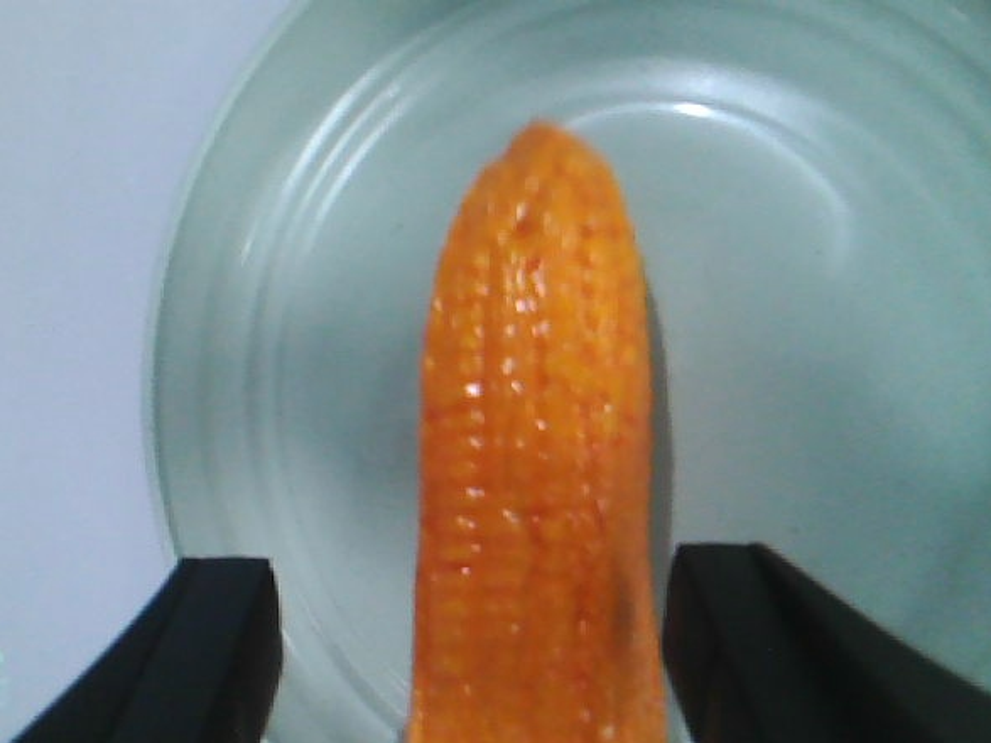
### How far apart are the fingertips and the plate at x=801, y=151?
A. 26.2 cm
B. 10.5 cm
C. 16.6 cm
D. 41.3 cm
B.

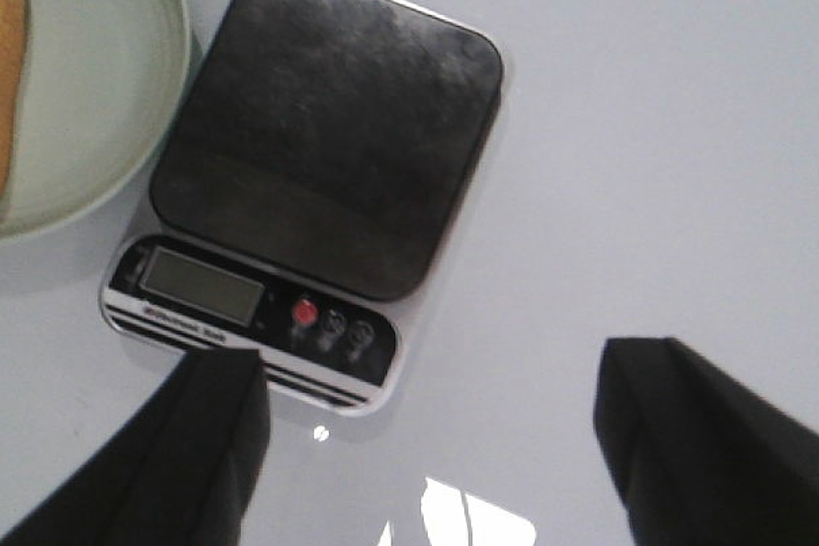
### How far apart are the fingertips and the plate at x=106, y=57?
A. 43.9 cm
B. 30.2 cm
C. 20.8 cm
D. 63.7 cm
B.

